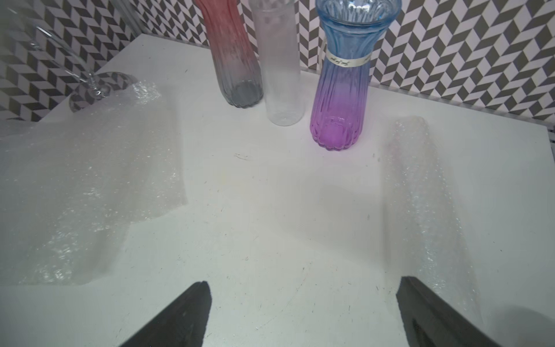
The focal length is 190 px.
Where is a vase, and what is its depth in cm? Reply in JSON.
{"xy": [236, 64], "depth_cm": 38.4}
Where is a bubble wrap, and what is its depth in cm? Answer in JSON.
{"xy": [425, 239], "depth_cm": 25.5}
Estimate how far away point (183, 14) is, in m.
0.546
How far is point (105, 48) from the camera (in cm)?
56.0
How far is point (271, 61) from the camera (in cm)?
32.7
